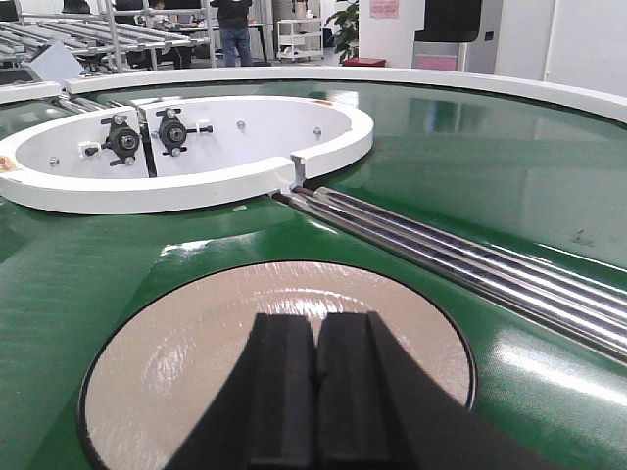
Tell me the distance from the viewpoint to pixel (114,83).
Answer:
146.4 centimetres.
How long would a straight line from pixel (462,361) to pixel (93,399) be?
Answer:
21.0 centimetres.
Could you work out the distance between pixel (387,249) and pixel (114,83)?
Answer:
124.6 centimetres.
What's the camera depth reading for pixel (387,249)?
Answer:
50.6 centimetres.
